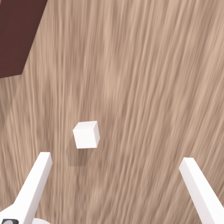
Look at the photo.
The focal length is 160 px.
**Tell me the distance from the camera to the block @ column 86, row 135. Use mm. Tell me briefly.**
Approximately 222 mm.

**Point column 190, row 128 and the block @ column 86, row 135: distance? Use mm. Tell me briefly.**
Around 147 mm, point to point.

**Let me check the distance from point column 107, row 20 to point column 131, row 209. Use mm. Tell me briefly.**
311 mm or so.

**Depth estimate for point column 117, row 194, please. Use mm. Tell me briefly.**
Approximately 289 mm.

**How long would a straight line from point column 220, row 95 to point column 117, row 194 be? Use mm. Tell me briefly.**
It comes to 225 mm.

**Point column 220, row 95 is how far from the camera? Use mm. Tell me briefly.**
Looks like 216 mm.

